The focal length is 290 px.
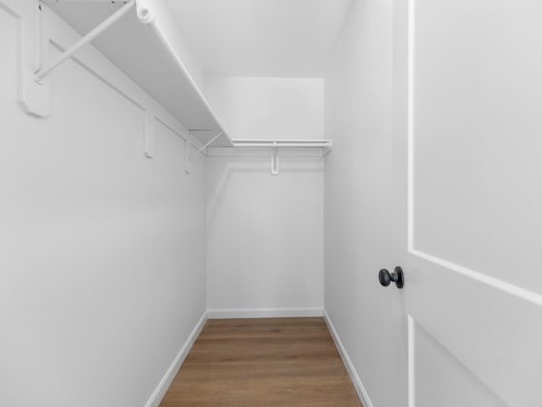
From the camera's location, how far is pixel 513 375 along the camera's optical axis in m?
0.41

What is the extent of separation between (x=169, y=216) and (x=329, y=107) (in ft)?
5.09

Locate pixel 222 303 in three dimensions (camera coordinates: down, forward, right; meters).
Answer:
(0.92, 2.71, -0.44)

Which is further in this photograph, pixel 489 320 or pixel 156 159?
pixel 156 159

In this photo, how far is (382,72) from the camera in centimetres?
122

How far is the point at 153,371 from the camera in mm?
1527

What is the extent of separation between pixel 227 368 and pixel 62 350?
49.5 inches

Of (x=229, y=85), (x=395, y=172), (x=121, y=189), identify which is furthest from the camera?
(x=229, y=85)

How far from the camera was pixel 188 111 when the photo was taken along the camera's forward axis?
1613 millimetres

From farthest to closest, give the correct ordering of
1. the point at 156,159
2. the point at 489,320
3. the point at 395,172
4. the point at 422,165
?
the point at 156,159, the point at 395,172, the point at 422,165, the point at 489,320

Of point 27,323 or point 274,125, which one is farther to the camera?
point 274,125

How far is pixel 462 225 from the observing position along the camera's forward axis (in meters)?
0.54

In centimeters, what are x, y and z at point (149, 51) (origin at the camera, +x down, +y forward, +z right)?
(-50, 97, -40)

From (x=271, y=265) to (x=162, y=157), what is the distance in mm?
1469

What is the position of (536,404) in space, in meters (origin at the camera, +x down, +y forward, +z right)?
(0.27, 0.38, 0.35)

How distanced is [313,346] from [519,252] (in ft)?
6.53

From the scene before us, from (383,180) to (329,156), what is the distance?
1251 millimetres

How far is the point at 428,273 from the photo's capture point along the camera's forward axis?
645 millimetres

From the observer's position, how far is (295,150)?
2.64 meters

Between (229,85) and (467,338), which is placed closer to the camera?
(467,338)

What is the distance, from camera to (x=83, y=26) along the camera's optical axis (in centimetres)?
90

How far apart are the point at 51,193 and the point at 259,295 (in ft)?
6.94

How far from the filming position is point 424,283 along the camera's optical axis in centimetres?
66
